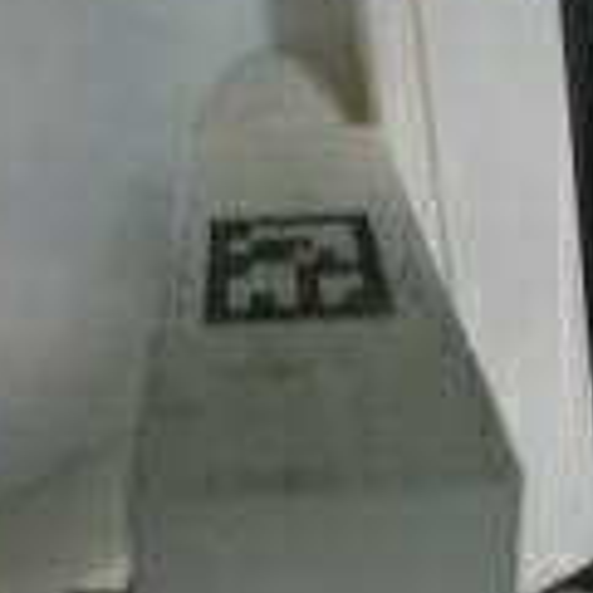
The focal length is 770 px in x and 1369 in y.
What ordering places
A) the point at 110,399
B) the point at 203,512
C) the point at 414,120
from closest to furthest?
1. the point at 203,512
2. the point at 414,120
3. the point at 110,399

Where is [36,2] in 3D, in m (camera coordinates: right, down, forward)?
(-0.046, -0.030, 0.135)

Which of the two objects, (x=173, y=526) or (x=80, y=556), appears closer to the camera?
(x=173, y=526)

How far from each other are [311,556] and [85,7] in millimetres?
95

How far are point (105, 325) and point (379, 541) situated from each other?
98 millimetres

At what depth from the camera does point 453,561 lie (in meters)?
0.062

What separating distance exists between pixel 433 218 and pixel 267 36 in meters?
0.037

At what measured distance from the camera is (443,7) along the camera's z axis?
11.7 cm

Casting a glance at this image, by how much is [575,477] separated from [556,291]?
0.020m

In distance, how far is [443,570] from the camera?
6.2 cm

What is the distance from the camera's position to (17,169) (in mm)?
141

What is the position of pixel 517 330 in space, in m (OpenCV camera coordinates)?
(0.036, 0.003, 0.129)

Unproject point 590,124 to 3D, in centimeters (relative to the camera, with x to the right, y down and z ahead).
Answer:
(5.7, -1.9, 15.4)

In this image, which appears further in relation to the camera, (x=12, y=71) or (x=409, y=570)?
(x=12, y=71)

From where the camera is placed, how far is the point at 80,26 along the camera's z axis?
0.137 metres

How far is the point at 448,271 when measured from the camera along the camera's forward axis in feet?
0.415

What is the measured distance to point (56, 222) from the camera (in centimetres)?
14.3

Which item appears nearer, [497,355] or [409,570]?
[409,570]

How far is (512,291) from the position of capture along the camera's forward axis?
0.419 ft

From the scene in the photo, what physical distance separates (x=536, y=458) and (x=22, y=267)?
0.311 feet

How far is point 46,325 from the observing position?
0.147m

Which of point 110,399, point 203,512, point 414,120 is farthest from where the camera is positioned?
point 110,399
